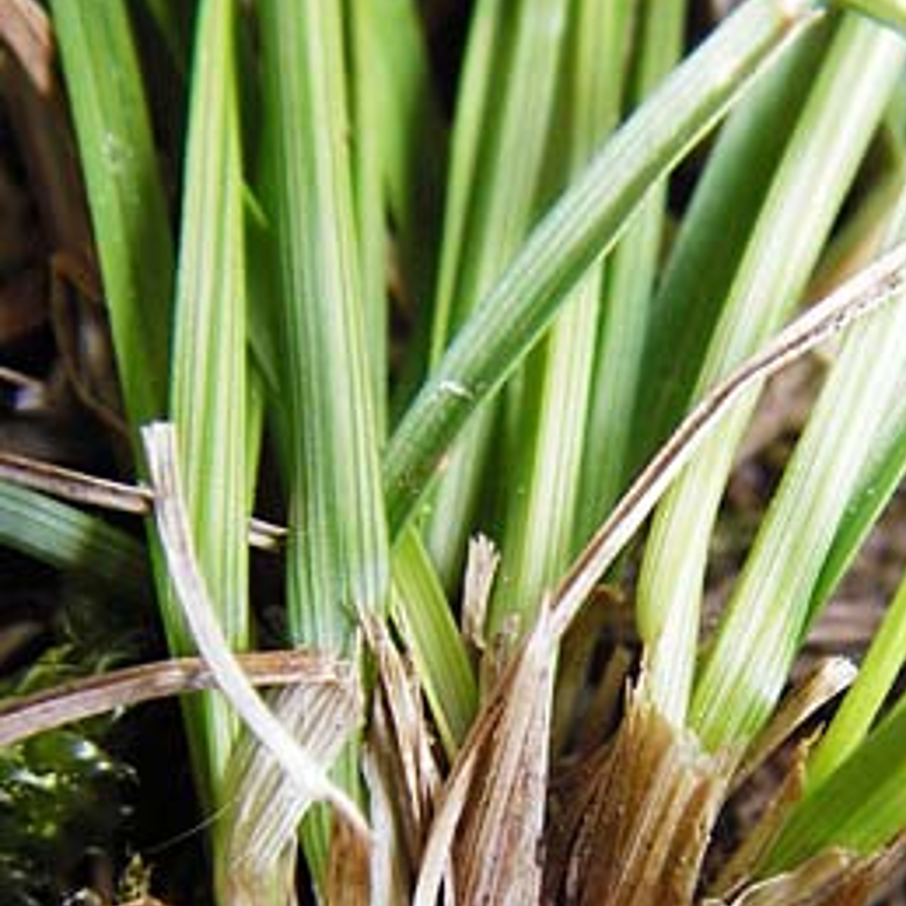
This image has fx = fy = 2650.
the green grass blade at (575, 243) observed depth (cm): 13.5
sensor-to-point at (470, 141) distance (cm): 14.7
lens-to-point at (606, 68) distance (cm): 14.8
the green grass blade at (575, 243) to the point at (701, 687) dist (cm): 2.4
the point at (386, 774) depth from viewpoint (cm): 13.0
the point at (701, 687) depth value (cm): 13.0
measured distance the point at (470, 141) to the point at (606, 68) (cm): 0.9
